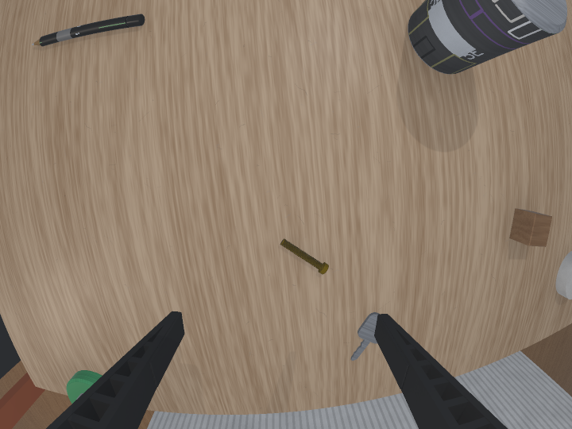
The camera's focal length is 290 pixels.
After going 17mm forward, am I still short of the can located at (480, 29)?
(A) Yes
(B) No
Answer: A
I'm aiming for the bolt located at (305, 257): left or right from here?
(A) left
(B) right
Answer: B
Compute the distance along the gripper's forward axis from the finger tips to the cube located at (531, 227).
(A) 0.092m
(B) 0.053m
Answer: A
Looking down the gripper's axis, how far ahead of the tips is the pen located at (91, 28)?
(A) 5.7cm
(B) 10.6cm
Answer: B
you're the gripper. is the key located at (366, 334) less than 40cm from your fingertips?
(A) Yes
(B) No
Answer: A
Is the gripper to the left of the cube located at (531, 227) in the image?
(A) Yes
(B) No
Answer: A
